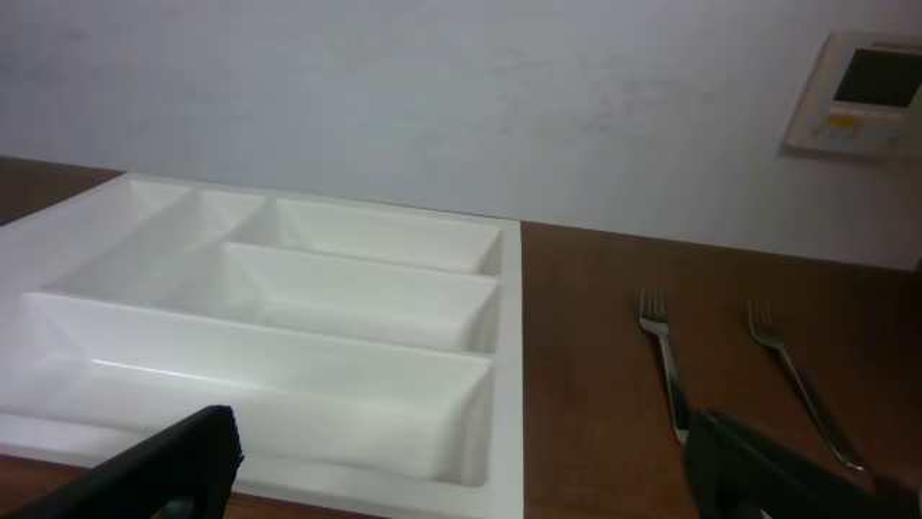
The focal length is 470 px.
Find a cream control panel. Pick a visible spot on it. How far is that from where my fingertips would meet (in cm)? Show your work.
Where the fingertips would meet: pixel (455, 429), depth ≈ 9.5 cm
Cream control panel: pixel (862, 94), depth ≈ 50.7 cm
Ahead = object depth - fingertip depth = 50.7 - 9.5 = 41.2 cm
Right of the fingertips ≈ 44.4 cm
Down from the fingertips ≈ -21.4 cm
Total distance = √(ahead² + right² + down²) = √(41.2² + 44.4² + (-21.4)²) = 64.2 cm
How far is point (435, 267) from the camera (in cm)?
50.3
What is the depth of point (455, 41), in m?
0.540
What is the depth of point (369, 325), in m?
0.404
